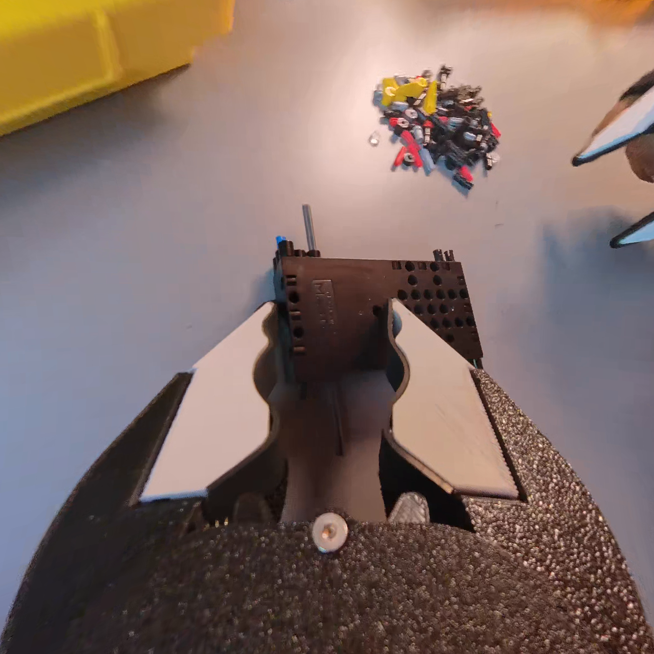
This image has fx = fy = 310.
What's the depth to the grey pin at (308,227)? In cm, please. about 18.1 centimeters
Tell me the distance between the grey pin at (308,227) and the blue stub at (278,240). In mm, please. about 28 millimeters
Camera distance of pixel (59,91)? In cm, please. about 12.8 centimeters
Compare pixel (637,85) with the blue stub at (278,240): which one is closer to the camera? the blue stub at (278,240)
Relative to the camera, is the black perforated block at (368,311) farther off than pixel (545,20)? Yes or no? no
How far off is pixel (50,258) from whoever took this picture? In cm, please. about 13.8 centimeters
